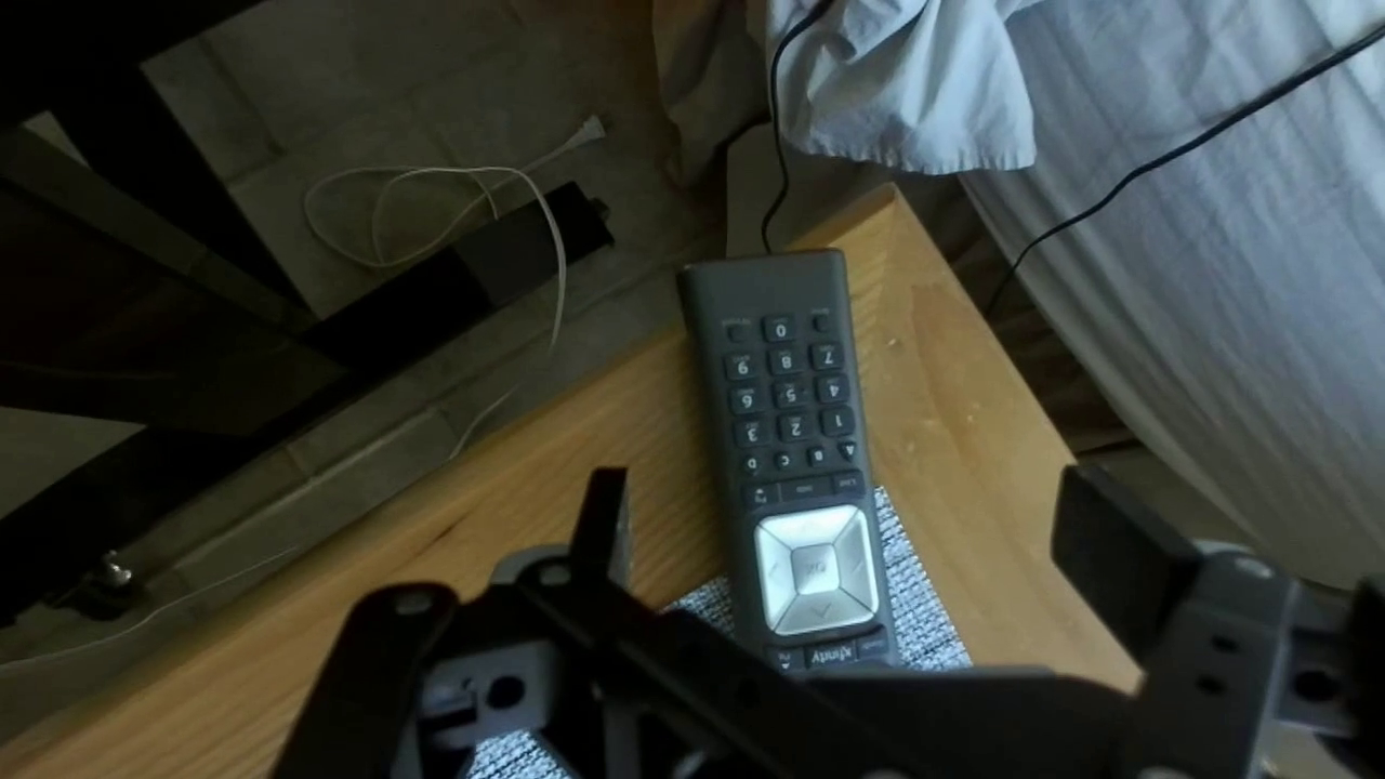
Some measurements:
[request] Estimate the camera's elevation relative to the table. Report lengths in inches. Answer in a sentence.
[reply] It's 9.9in up.
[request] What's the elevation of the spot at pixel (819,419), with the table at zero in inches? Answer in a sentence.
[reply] It's 1.0in up.
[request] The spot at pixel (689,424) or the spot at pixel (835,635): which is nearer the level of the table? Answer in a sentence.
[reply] The spot at pixel (689,424) is lower.
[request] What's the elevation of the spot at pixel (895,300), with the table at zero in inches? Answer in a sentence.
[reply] Its height is 0.0in.
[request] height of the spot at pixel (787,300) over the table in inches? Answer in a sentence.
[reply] Its height is 0.9in.
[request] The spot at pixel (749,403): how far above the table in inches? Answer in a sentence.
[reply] It's 1.0in up.
